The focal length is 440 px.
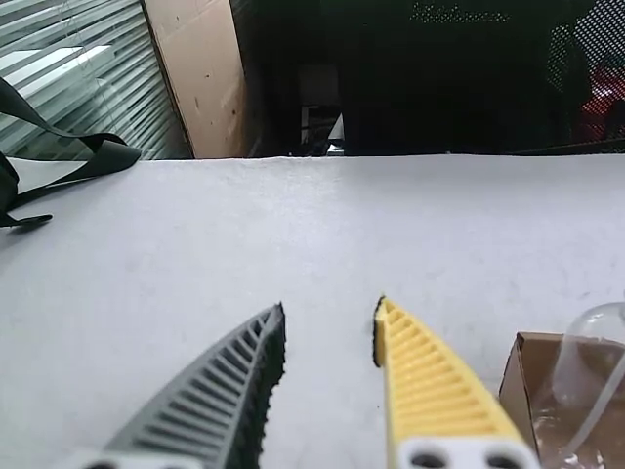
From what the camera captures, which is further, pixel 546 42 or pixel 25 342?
pixel 546 42

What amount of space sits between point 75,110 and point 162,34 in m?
0.28

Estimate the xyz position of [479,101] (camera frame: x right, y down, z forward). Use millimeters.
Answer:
(196, -156, 519)

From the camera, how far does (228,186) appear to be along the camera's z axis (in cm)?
43.5

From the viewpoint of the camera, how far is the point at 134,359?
0.923 feet

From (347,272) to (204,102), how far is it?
2.772 ft

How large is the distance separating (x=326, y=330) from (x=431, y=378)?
0.611 ft

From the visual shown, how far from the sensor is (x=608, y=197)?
35.4 cm

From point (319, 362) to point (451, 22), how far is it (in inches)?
15.38

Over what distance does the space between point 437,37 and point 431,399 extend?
474 millimetres

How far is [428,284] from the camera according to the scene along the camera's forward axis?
0.31 m

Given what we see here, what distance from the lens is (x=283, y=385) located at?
255mm

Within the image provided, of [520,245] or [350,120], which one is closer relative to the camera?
[520,245]

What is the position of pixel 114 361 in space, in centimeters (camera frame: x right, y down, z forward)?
(-12.6, 8.0, 28.1)

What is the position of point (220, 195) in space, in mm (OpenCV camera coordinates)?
(-89, -37, 422)

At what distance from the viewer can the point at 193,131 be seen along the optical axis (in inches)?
39.09

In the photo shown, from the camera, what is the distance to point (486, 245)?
33.1 cm

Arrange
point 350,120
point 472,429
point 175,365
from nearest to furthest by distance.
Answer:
point 472,429 < point 175,365 < point 350,120

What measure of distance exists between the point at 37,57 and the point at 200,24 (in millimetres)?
487

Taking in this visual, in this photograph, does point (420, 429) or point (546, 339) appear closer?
point (420, 429)

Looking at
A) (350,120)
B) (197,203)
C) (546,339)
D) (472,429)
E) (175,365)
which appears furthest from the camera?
(350,120)

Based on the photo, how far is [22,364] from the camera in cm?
28.5

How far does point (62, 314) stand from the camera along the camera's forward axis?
0.32 m
